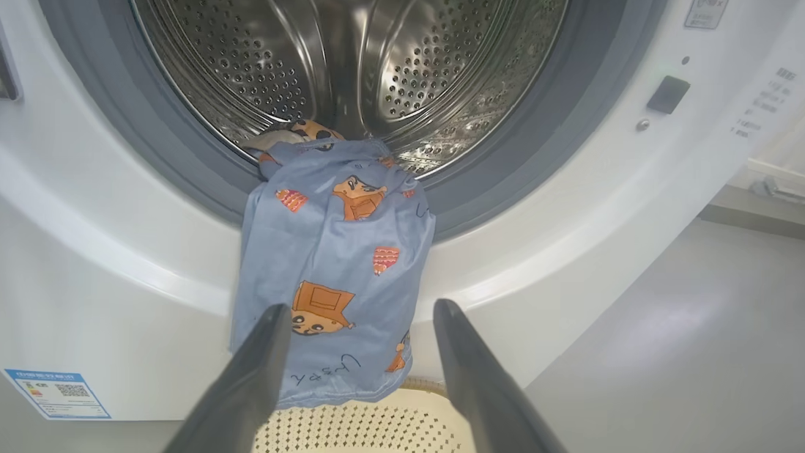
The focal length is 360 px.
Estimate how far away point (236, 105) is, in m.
0.524
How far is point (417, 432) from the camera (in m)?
0.439
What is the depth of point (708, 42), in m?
0.209
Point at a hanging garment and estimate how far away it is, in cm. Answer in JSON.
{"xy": [336, 270], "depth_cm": 24.7}
